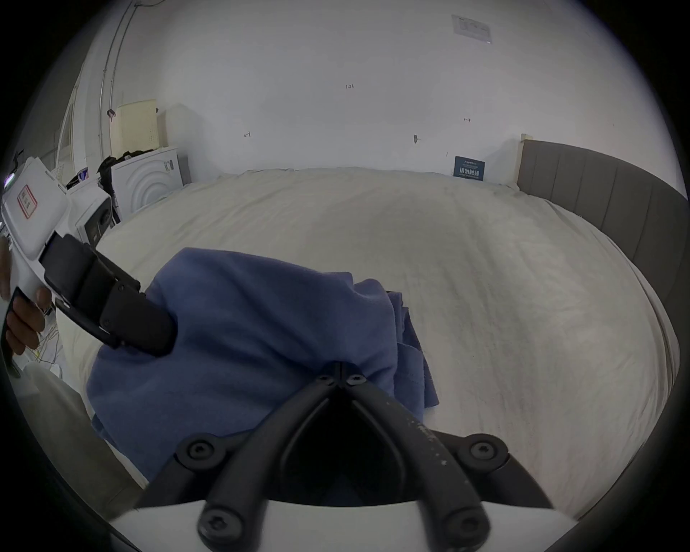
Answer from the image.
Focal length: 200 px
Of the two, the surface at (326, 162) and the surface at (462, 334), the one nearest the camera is the surface at (462, 334).
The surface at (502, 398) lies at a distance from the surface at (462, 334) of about 6 cm.
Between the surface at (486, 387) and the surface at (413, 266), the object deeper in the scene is the surface at (413, 266).
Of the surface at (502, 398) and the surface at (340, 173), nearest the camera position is the surface at (502, 398).
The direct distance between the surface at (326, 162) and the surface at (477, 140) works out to 84 cm.
